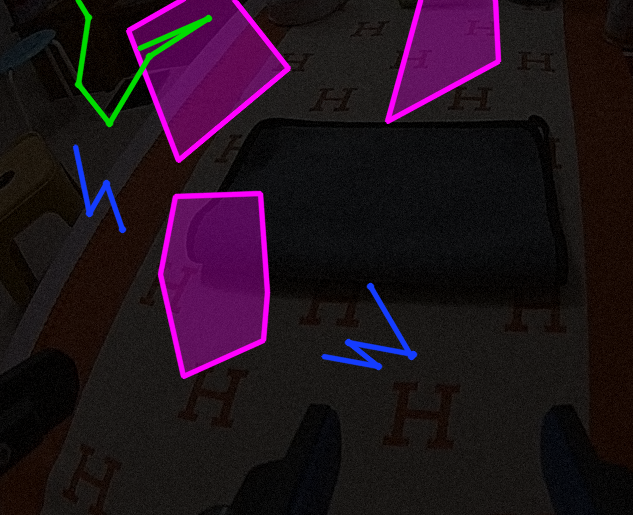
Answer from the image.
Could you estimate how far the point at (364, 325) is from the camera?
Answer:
Approx. 38.0 cm.
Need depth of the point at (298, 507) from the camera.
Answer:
Approx. 8.9 cm.
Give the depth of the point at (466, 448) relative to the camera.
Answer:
Approx. 30.6 cm.
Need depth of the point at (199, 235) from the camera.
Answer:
Approx. 42.7 cm.
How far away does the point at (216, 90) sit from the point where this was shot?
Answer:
Approx. 64.6 cm.
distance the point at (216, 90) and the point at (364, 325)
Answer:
Approx. 40.5 cm.
